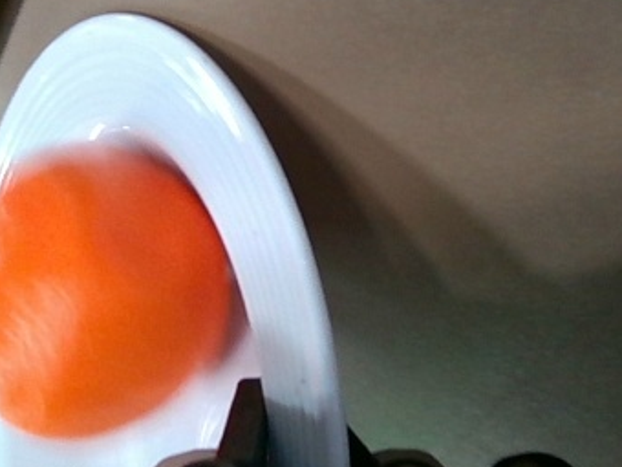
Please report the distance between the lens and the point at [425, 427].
Around 18.7 cm.
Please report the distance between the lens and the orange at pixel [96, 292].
Around 15.3 cm.
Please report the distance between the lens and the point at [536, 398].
Around 14.3 cm.
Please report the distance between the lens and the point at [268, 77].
Around 14.9 cm.
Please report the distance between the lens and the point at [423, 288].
Around 15.0 cm.
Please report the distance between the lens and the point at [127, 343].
Around 15.7 cm.
